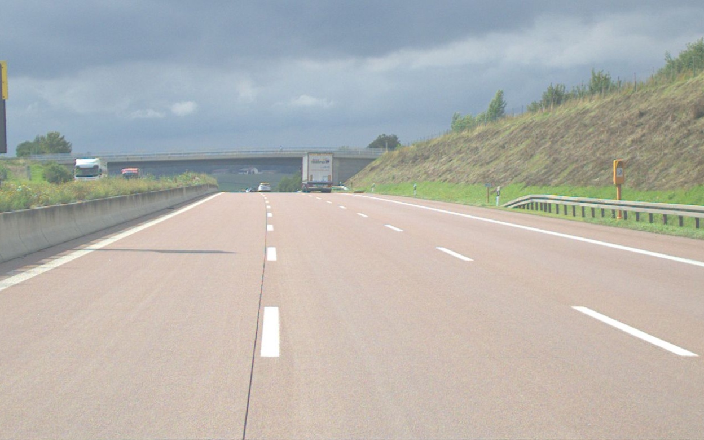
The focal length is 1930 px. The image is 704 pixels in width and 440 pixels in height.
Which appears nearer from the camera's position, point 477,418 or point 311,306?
point 477,418

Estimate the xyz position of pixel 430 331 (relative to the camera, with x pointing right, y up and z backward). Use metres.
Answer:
(0.75, -1.06, -18.37)

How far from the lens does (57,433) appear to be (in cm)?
1108

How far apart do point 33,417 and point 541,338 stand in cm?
691

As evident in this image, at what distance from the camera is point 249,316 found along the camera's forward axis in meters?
20.0

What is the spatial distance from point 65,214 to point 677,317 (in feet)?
74.3

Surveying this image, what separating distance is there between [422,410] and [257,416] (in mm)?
1025

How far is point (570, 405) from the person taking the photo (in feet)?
41.3

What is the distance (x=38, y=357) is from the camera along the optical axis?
1571cm

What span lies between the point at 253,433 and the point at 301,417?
0.83 m

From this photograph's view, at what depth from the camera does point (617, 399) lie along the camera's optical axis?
1304 cm

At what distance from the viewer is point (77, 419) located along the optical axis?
464 inches

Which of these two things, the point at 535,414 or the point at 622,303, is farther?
the point at 622,303

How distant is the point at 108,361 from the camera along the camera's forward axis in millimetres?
15276

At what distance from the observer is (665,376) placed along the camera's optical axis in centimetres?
1452

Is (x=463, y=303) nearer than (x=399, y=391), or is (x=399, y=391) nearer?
(x=399, y=391)

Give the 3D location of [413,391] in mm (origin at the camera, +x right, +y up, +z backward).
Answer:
(427, -1178, -13396)

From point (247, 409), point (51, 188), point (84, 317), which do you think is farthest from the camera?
point (51, 188)

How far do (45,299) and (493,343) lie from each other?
24.0ft

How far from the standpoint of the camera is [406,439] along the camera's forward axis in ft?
36.1

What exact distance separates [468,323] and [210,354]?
402 cm

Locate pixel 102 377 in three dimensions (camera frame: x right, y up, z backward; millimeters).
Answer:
(-1824, -1143, -14132)

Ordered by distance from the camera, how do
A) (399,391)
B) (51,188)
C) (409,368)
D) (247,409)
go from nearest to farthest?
1. (247,409)
2. (399,391)
3. (409,368)
4. (51,188)
